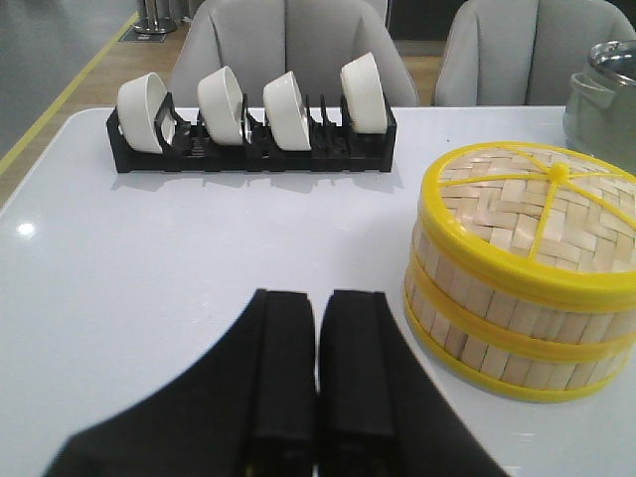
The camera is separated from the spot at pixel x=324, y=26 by 38.6 in.
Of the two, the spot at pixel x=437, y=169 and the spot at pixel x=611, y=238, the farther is the spot at pixel x=437, y=169.
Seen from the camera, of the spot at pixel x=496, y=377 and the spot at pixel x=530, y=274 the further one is the spot at pixel x=496, y=377.
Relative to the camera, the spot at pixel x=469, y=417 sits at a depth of 16.5 in.
